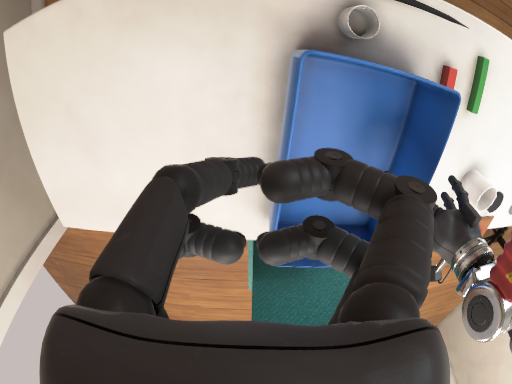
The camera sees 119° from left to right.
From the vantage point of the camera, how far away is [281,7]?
315mm

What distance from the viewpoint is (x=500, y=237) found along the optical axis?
58.55 inches

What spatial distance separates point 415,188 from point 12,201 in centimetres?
144.4

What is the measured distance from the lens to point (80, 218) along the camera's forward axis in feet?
1.90

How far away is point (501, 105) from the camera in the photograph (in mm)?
365

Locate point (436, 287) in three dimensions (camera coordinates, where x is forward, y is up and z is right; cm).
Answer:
(218.9, -111.4, 210.5)

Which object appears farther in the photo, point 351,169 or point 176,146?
point 176,146

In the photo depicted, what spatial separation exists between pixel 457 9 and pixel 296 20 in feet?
1.12

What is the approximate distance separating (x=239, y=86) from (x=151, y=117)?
0.579 ft

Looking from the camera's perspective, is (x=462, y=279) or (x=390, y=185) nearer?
(x=390, y=185)

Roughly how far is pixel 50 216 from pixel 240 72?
4.631 ft

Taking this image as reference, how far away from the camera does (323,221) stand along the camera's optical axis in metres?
0.12

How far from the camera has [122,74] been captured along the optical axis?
14.64 inches

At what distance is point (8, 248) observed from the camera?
742 mm

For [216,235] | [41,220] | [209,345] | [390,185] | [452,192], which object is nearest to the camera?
[209,345]

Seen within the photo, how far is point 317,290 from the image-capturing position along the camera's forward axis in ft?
1.96

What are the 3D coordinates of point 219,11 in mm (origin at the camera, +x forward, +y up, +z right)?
(319, 289, -58)

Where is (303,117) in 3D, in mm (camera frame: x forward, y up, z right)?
(418, 132, 84)

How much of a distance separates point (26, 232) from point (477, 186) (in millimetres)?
1813

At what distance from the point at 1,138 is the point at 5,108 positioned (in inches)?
5.75

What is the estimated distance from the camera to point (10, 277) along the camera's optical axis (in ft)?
2.38

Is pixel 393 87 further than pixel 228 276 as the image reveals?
No

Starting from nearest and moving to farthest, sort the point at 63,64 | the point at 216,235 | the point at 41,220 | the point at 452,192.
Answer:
1. the point at 216,235
2. the point at 63,64
3. the point at 452,192
4. the point at 41,220
